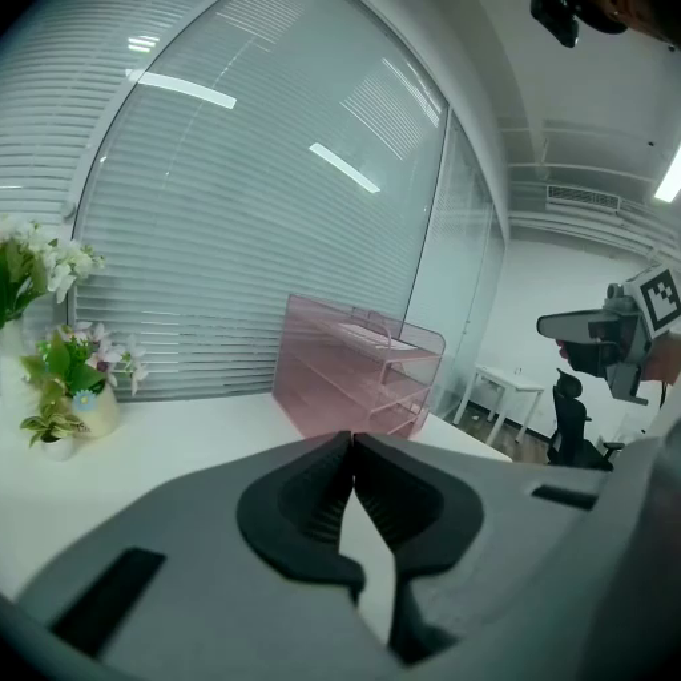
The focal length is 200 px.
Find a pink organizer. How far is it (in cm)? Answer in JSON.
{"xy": [355, 370], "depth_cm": 32.3}
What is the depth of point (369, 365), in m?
0.305
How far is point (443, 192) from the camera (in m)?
0.925
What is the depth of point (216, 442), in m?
0.306
